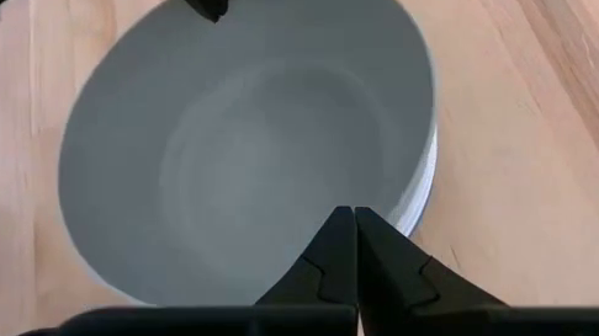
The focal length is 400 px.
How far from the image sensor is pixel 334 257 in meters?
0.07

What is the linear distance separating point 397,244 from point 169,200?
0.538ft

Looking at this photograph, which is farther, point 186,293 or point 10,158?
point 10,158

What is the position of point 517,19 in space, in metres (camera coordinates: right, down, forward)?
(0.146, -0.100, 0.256)

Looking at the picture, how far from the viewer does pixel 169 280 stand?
0.620ft

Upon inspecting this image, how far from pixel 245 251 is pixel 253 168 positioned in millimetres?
47

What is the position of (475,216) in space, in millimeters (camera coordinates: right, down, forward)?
(104, 28, 231)

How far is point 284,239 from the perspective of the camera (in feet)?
0.70

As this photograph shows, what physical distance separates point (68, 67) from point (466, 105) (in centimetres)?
33.6

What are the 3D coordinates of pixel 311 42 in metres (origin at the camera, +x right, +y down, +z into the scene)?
(0.007, -0.068, 0.214)

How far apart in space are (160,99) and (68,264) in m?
0.17

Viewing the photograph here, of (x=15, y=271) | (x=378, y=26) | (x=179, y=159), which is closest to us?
(x=378, y=26)

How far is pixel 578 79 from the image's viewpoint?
0.23 m

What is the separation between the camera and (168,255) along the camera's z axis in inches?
7.89

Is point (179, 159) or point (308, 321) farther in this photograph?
point (179, 159)

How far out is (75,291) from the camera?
0.971 ft

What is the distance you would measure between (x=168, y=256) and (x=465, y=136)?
0.18 metres

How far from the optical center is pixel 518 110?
0.24 m

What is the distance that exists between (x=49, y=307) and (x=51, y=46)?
0.762 ft

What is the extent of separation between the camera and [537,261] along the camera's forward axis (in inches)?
8.46

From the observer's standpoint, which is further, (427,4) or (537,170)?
(427,4)

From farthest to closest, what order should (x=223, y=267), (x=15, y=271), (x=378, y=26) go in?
(x=15, y=271)
(x=223, y=267)
(x=378, y=26)

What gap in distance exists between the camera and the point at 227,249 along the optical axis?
8.38 inches
